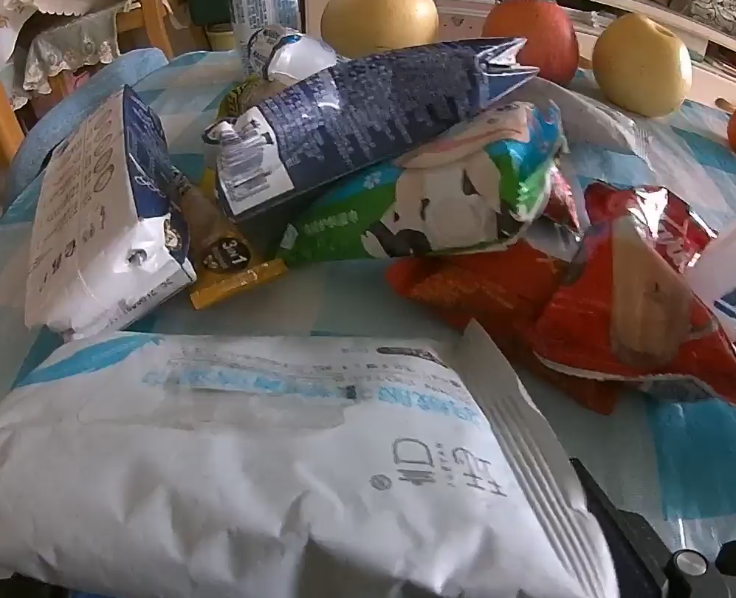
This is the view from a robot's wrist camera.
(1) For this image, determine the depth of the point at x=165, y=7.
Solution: 1.018 m
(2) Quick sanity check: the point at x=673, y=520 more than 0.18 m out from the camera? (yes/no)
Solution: no
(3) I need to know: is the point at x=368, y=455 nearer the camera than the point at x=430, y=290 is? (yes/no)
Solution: yes
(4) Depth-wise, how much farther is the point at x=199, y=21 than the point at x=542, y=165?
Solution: 1.062 m
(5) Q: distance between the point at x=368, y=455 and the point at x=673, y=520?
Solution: 0.099 m
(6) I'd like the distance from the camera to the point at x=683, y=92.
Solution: 0.248 m
